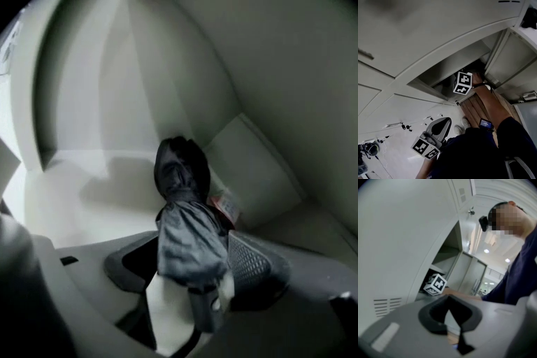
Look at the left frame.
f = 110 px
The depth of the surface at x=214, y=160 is 11.8 in.
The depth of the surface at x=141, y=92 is 4.6 in.
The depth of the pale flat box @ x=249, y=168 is 9.7 in.
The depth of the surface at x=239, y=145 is 10.1 in.
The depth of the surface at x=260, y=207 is 9.5 in.
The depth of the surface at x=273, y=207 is 8.7 in.
